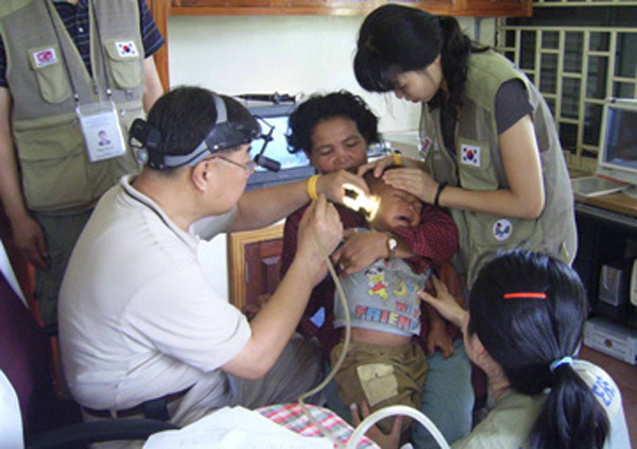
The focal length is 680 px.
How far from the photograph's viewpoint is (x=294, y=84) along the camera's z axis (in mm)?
3564

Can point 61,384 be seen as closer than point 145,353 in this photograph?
No

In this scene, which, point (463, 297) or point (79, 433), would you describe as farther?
point (463, 297)

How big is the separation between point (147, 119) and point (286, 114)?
1.57 metres

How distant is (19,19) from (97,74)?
25 centimetres

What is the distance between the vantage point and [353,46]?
3.71m

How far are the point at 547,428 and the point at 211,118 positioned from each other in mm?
871

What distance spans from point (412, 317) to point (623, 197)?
5.45 feet

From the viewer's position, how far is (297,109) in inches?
80.0

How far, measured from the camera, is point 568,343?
1.25m

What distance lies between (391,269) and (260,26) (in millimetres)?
1998

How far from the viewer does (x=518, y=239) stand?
71.7 inches

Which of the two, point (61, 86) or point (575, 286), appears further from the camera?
point (61, 86)

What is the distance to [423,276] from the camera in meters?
1.82

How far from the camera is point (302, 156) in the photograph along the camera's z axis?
3102 millimetres

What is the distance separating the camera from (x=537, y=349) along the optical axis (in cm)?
123

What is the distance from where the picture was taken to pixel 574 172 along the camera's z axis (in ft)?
11.5

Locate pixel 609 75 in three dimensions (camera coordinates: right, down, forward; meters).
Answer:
(1.46, -0.75, 3.41)

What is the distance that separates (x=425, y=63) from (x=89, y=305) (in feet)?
3.13

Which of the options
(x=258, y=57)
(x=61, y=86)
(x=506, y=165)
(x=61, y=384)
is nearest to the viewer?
(x=506, y=165)

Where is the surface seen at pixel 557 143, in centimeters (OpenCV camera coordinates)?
(63, -21, 179)

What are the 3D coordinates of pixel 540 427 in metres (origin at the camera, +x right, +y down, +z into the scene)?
(0.39, 0.36, 1.20)

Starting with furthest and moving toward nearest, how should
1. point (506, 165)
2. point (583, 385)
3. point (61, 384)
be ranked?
1. point (61, 384)
2. point (506, 165)
3. point (583, 385)
